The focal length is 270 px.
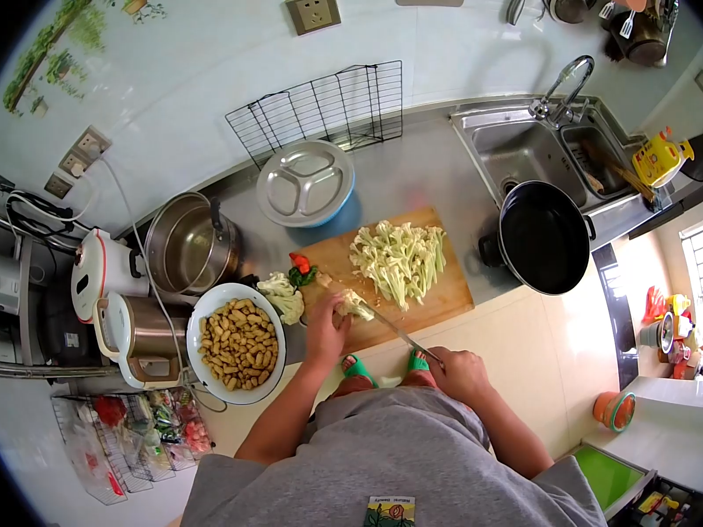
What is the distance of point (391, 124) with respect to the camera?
25.02 inches

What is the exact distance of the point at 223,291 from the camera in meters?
0.582

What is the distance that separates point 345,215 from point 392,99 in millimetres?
324

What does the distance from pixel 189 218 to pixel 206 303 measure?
0.262 m

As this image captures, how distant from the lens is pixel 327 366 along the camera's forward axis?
1.477 ft

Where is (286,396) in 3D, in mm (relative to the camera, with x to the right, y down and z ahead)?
(-110, 219, 402)

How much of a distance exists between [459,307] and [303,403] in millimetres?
371

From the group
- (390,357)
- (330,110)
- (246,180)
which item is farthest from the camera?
(390,357)

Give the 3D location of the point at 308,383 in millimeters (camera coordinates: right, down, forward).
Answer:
(-75, 204, 425)

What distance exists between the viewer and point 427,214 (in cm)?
60.4

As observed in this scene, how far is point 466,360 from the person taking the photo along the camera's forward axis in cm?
38.8

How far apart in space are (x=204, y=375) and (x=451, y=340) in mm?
1112

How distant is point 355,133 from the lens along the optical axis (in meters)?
0.658

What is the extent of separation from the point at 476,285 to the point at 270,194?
537mm

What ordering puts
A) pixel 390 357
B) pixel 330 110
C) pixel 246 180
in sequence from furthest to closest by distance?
pixel 390 357 > pixel 246 180 > pixel 330 110

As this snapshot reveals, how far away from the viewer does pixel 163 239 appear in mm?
585

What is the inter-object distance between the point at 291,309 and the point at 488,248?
0.437 m

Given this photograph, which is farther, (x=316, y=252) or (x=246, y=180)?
(x=246, y=180)

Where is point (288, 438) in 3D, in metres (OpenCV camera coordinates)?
(-0.100, 0.263, 0.339)

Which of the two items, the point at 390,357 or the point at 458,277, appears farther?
the point at 390,357

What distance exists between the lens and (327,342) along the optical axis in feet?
1.534

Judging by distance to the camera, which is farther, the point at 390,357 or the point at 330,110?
the point at 390,357

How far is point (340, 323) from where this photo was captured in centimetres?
50.9
